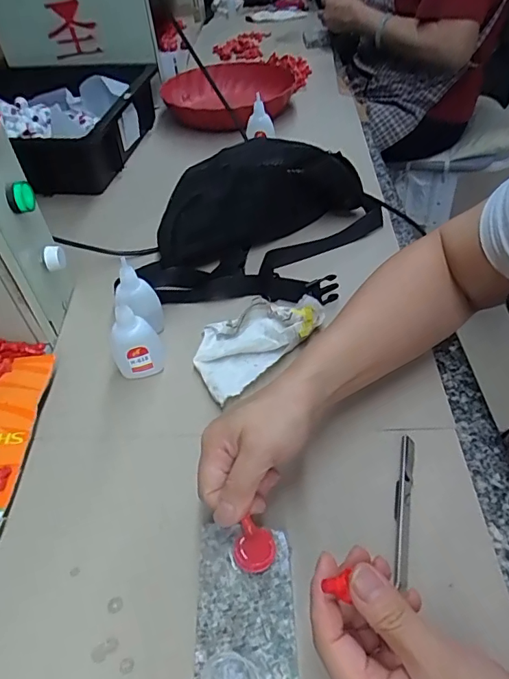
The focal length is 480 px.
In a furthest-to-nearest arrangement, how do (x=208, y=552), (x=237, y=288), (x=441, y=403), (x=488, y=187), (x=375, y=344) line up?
(x=488, y=187), (x=237, y=288), (x=441, y=403), (x=375, y=344), (x=208, y=552)

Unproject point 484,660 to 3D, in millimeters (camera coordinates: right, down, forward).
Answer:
(109, 152, 228)

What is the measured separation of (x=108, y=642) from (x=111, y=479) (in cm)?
11.8

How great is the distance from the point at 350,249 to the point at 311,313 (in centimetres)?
16.5

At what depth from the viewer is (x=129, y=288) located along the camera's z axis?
47.6 cm

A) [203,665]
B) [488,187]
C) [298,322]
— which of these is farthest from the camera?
[488,187]

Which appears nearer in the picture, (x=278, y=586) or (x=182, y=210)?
(x=278, y=586)

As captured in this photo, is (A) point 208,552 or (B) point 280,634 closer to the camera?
(B) point 280,634

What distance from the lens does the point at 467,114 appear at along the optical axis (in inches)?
50.77

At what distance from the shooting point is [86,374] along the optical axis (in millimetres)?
479

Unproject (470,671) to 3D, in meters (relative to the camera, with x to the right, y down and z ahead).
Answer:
(0.100, 0.153, 0.223)

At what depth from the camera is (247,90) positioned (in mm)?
1065

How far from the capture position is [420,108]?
118.4 centimetres

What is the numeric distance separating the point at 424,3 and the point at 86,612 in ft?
4.027

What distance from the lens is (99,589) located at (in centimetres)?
33.7

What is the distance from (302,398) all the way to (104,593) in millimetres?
193

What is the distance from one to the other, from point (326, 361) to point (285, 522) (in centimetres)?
13.0

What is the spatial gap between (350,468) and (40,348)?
32.5 centimetres

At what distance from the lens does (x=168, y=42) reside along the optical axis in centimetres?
140.1

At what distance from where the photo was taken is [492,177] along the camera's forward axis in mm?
1290

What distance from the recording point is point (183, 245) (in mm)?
567

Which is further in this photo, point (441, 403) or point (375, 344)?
point (441, 403)

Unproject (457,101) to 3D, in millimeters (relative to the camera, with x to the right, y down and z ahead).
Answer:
(523, -615, 1248)
